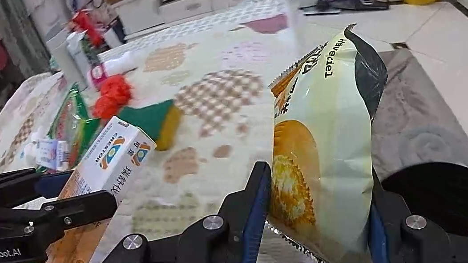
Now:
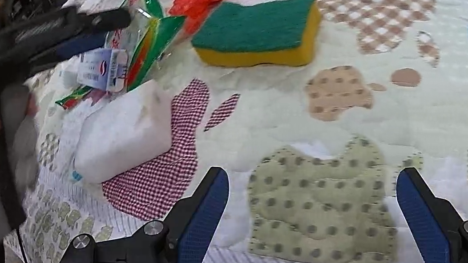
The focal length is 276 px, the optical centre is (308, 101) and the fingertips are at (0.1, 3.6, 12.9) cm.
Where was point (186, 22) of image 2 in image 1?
[102, 122]
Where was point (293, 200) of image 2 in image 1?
[151, 229]
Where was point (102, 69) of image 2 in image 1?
[53, 154]
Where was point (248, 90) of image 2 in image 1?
[135, 167]
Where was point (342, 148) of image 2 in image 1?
[177, 199]
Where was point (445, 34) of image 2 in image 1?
[260, 114]
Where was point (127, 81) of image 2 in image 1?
[69, 163]
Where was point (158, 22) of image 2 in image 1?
[84, 122]
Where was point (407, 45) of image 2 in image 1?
[230, 127]
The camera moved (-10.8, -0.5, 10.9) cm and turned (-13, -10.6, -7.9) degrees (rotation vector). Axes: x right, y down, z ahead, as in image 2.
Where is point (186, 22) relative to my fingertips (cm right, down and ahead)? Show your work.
Match in image 1: (102, 122)
Lens distortion: too large to triangulate
Depth ≈ 25.6 cm
Right of the camera ≈ -12.6 cm
Down from the camera ≈ -8.2 cm
From the fingertips = (right, down, depth) − fingertips = (-12.6, -8.2, 25.6) − (0.1, 3.6, 12.9) = (-12.7, -11.8, 12.7) cm
Between the fingers? no
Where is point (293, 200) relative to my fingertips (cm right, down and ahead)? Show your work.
Match in image 1: (151, 229)
Lens distortion: too large to triangulate
Depth ≈ 14.4 cm
Right of the camera ≈ -0.8 cm
Down from the camera ≈ 5.4 cm
From the fingertips = (right, down, depth) − fingertips = (-0.8, 5.4, 14.4) − (0.1, 3.6, 12.9) = (-0.9, 1.8, 1.5) cm
Between the fingers? no
